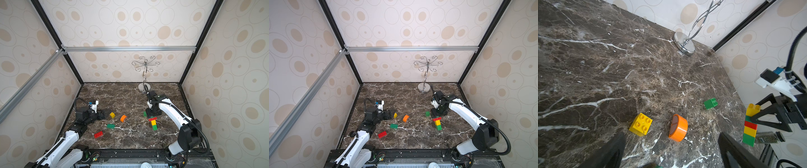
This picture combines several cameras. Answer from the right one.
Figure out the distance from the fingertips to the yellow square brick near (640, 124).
12.0 centimetres.
